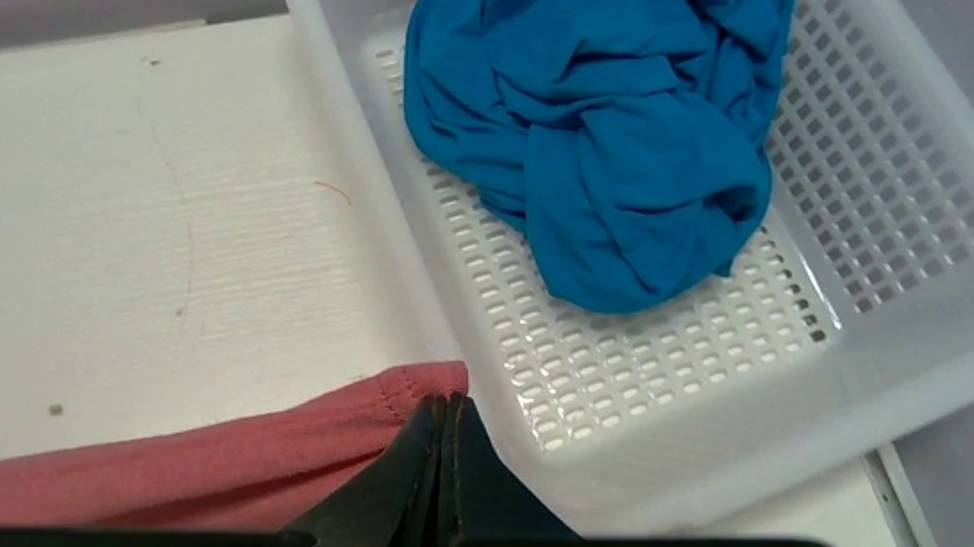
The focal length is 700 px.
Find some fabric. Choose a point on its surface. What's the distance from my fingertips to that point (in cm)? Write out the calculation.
Where the fingertips would meet: pixel (447, 415), depth ≈ 14.9 cm
Fabric: pixel (594, 77), depth ≈ 34.6 cm
Ahead = object depth - fingertip depth = 34.6 - 14.9 = 19.7 cm
Right of the fingertips ≈ 6.4 cm
Down from the fingertips ≈ -14.5 cm
Total distance = √(ahead² + right² + down²) = √(19.7² + 6.4² + (-14.5)²) = 25.3 cm
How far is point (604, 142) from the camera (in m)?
0.342
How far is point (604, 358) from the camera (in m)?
0.362
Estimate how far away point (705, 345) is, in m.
0.371
